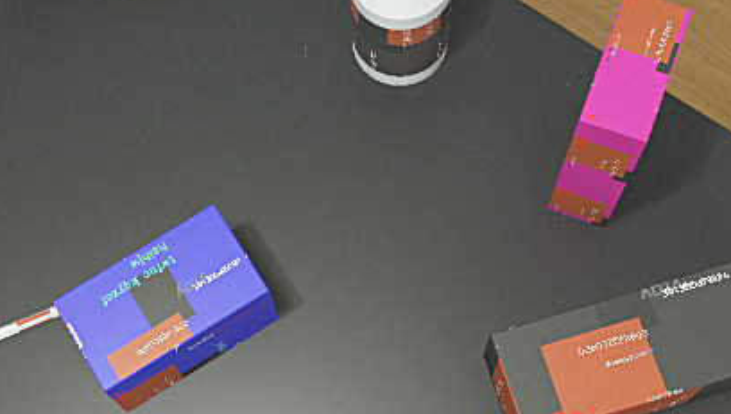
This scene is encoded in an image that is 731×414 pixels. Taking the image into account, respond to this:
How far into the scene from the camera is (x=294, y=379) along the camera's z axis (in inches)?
35.68

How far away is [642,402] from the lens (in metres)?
0.832

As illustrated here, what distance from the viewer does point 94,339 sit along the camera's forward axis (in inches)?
32.93

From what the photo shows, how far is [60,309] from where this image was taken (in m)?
0.843

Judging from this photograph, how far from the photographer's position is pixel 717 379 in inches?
32.91

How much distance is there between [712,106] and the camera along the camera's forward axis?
181.8 centimetres

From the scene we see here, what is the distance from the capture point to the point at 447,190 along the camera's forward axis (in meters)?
0.946

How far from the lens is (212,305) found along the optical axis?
0.842 meters

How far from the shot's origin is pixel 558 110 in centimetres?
96.3
